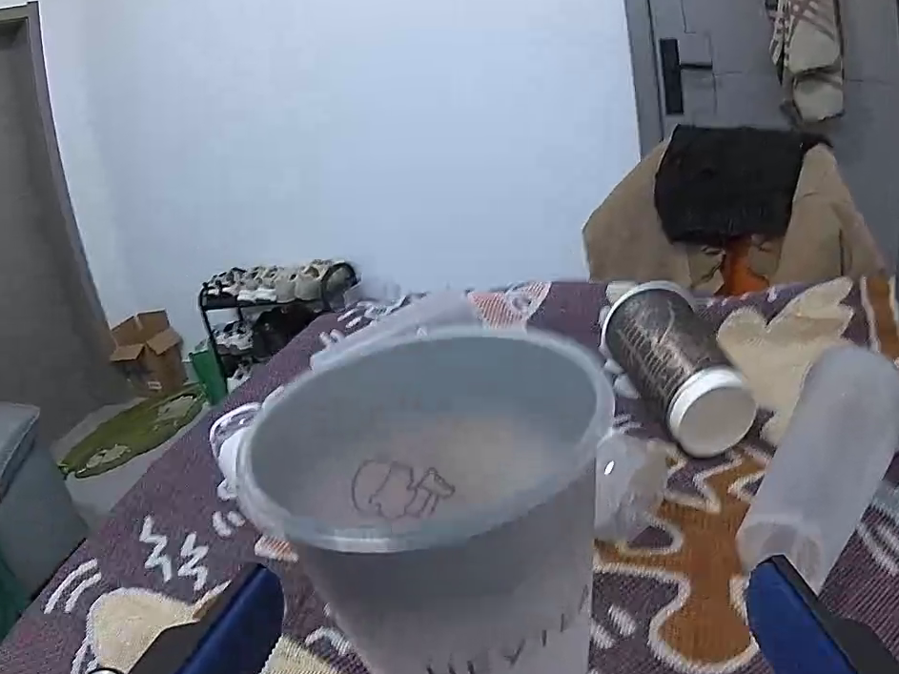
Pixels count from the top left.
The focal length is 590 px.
(1) If the gripper drifted off the frosted plastic cup at (425, 474) and ended up over the white lid at (711, 414), which way did it drift, right or left?
Solution: right
(2) Put a dot at the midpoint of the can at (658, 337) and the frosted plastic cup at (425, 474): is the frosted plastic cup at (425, 474) to the dot's left or right?
Solution: left
(3) If the white lid at (711, 414) were dragged vertically to the bottom of the photo, would the bottom-right quarter contain it?
Solution: yes
(4) If a flash went off at the camera, which object would its light reach last, the frosted plastic cup at (425, 474) or the white lid at (711, 414)?
Solution: the white lid
(5) Which would a tape measure from the camera show a bigger reading for, the frosted plastic cup at (425, 474) or the can at (658, 337)?
Solution: the can
